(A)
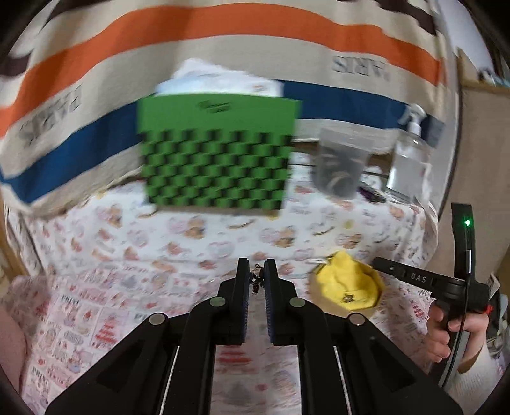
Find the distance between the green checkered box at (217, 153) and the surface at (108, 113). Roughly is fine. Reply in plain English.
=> 17 cm or so.
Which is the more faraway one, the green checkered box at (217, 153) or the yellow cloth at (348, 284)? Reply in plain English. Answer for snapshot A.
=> That's the yellow cloth.
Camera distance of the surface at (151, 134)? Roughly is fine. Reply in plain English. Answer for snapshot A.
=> Somewhere near 18 cm.
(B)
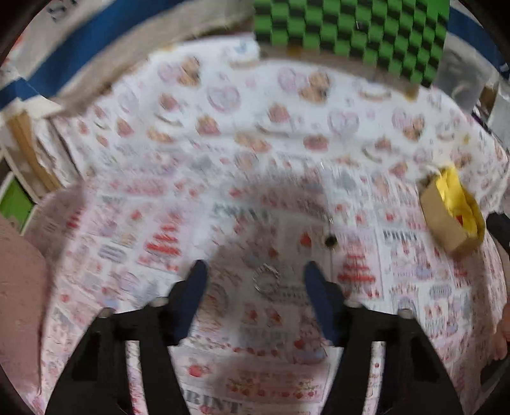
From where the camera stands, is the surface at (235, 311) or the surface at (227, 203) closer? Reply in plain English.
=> The surface at (235, 311).
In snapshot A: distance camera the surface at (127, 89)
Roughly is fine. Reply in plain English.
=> I'd estimate 18 cm.
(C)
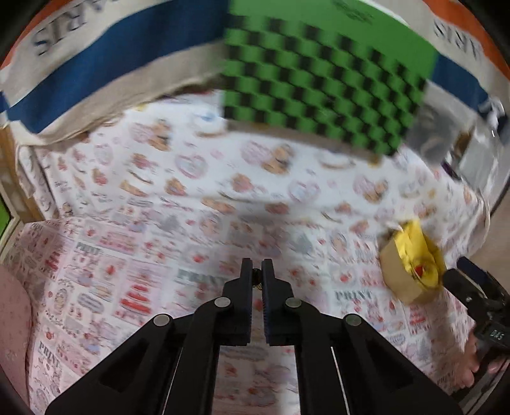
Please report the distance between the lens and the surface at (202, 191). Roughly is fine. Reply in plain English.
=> Its depth is about 23 cm.
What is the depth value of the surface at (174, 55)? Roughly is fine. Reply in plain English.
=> Estimated at 14 cm.
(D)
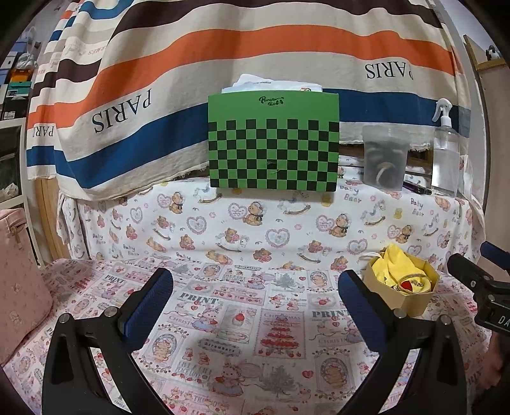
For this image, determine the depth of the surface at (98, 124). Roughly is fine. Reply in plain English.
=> Depth: 23 cm.
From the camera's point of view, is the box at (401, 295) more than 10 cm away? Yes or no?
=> yes
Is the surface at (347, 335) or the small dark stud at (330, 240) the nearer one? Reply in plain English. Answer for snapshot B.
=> Closer: the surface at (347, 335)
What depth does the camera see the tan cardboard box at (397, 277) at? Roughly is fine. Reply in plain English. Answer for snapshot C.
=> That's 20 cm.
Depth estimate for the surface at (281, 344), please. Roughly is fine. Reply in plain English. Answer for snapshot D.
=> 17 cm from the camera.
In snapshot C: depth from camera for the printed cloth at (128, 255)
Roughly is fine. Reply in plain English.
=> Close to 19 cm.
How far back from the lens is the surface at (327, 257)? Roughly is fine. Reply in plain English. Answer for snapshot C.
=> Around 23 cm.
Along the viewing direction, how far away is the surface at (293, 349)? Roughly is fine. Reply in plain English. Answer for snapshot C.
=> Somewhere near 15 cm.
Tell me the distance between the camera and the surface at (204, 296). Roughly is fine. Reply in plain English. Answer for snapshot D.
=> Roughly 24 cm.
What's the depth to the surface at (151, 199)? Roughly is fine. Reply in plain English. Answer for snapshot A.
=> It's 22 cm away.
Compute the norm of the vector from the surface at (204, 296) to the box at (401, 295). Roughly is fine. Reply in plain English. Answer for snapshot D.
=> Around 26 cm, point to point.
